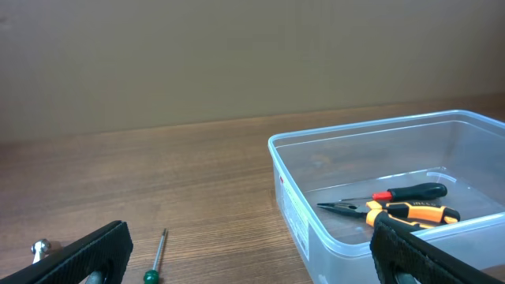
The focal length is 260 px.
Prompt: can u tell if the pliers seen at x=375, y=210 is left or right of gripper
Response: right

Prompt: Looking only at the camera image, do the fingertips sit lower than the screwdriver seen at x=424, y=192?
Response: yes

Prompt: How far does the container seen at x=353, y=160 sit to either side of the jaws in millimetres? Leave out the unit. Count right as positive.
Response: +146

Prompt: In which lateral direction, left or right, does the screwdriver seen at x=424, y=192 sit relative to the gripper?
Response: right

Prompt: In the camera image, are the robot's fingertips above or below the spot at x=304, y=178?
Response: below

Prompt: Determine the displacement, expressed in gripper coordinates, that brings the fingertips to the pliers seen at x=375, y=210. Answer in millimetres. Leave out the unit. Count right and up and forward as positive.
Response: (+151, -140, +174)

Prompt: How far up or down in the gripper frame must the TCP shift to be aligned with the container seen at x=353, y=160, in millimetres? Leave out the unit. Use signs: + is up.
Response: -115

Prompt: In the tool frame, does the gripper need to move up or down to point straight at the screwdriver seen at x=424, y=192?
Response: down

